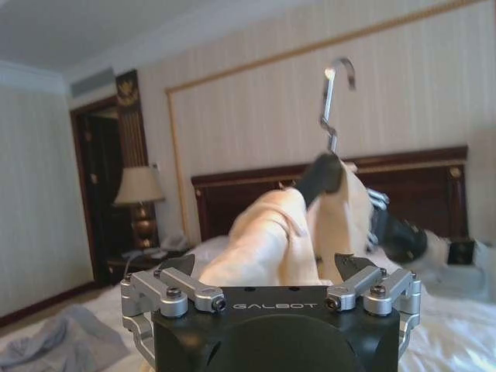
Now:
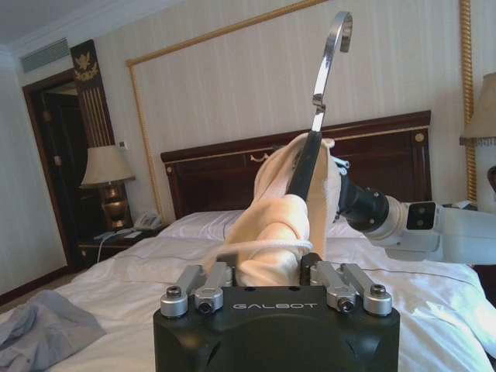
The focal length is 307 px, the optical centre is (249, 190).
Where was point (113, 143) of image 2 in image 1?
[147, 165]
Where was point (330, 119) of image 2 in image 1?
[361, 151]
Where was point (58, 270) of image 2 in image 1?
[85, 284]
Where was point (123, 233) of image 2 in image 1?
[150, 252]
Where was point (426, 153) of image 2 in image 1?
[463, 189]
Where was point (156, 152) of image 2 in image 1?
[187, 175]
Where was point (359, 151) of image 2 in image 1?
[392, 184]
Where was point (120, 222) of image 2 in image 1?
[147, 241]
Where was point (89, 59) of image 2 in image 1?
[131, 86]
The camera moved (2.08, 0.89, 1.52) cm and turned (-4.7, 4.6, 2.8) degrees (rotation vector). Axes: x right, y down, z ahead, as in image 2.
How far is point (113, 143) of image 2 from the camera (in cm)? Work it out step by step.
In image 1: (147, 165)
Lens distortion: small
Corrected for the turn = (147, 165) rotated by (4.7, -4.6, -2.8) degrees = (116, 144)
Shift in x = 116 - 113 = 3 px, too small to triangulate
Depth by eye ~ 280.4 cm
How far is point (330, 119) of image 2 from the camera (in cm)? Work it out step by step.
In image 1: (361, 151)
Lens distortion: small
Corrected for the turn = (361, 151) rotated by (4.7, -4.6, -2.8) degrees = (333, 122)
Shift in x = 333 - 330 = 3 px, too small to triangulate
Depth by eye ~ 201.0 cm
